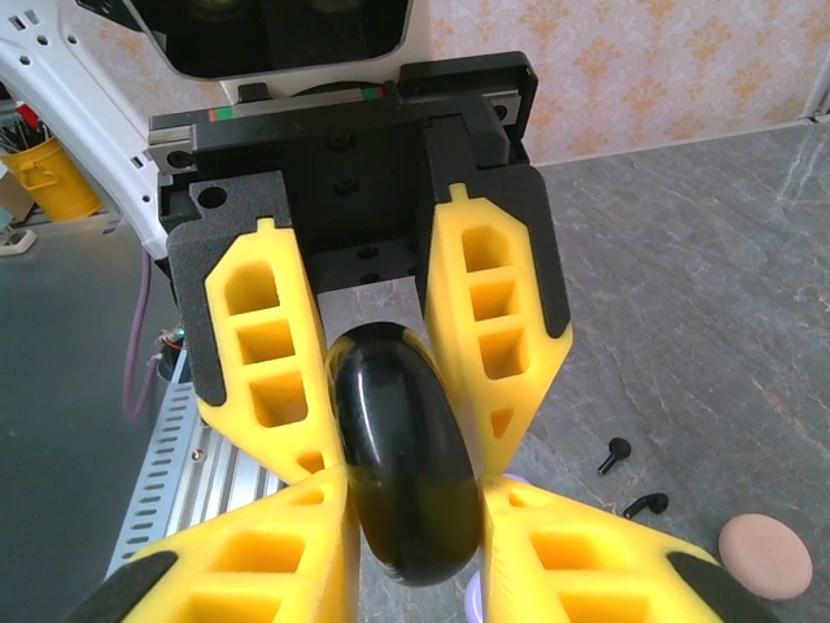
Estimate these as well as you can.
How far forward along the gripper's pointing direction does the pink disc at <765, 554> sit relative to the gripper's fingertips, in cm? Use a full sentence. Along where the gripper points, the separation between its tips and the pink disc at <765, 554> is 14.5 cm.
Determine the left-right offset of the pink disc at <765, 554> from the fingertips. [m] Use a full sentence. Lining my fingers up with the pink disc at <765, 554> takes a sideways move of 0.214 m to the right.
